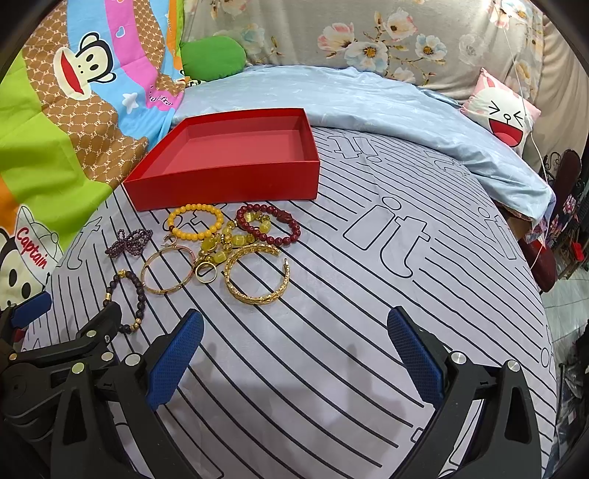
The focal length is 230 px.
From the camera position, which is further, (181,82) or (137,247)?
(181,82)

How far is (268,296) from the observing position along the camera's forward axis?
0.180 meters

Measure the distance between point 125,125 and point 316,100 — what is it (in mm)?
460

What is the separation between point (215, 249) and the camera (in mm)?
217

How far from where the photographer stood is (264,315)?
0.175 metres

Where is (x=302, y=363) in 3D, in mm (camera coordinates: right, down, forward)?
(5, 84, 150)

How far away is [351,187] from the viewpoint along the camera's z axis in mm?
287

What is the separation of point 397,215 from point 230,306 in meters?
0.210

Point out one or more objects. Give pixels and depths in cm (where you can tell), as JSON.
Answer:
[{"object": "thin gold bangle", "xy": [147, 280]}, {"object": "gold cuff", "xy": [258, 300], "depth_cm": 17.8}, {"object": "purple bead bow", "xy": [129, 241], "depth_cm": 21.4}, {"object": "pink face cushion", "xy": [504, 118]}, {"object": "yellow bead bracelet", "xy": [217, 223]}, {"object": "dark red bead bracelet", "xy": [293, 236]}]

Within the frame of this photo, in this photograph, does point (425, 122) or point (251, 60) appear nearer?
point (425, 122)

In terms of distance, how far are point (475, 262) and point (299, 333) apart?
0.715ft

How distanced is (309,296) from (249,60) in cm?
126.8

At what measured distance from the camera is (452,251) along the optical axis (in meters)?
0.219

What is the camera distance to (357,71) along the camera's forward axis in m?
0.865

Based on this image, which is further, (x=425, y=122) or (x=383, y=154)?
(x=425, y=122)

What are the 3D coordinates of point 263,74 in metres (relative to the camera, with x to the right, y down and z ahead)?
(-0.144, -0.765, 0.791)

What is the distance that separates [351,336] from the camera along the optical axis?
0.164 meters

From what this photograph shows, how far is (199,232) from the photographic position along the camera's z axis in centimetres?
23.2
